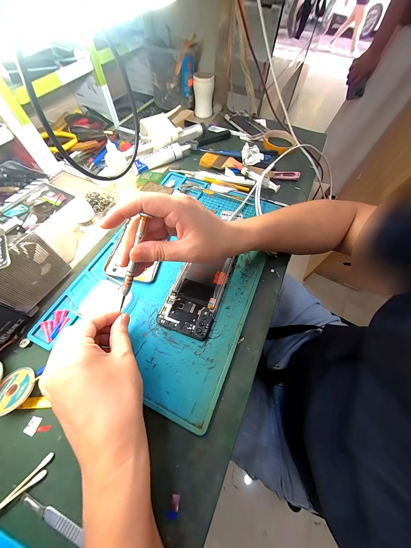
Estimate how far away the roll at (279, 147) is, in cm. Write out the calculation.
Edge pixels: (262, 142), (296, 142)
Actual span across the view ≈ 8.3 cm
Apparent span = 296 − 262 = 34 px
Focal length ≈ 190 px
Depth = focal length × actual span ÷ apparent span = 190 × 8.3 ÷ 34 = 46.4 cm
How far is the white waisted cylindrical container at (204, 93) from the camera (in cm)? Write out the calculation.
Edge pixels: (203, 72), (203, 119)
Actual span across the view ≈ 12.6 cm
Apparent span = 119 − 72 = 47 px
Depth = focal length × actual span ÷ apparent span = 190 × 12.6 ÷ 47 = 50.9 cm
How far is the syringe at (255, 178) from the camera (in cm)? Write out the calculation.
Edge pixels: (236, 167), (279, 189)
Actual span across the view ≈ 9.9 cm
Apparent span = √((279 − 236)² + (189 − 167)²) = 48 px
Depth = focal length × actual span ÷ apparent span = 190 × 9.9 ÷ 48 = 39.2 cm
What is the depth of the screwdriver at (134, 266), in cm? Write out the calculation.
Edge pixels: (145, 213), (121, 312)
Actual span across the view ≈ 10.7 cm
Apparent span = √((145 − 121)² + (312 − 213)²) = 102 px
Depth = focal length × actual span ÷ apparent span = 190 × 10.7 ÷ 102 = 19.9 cm
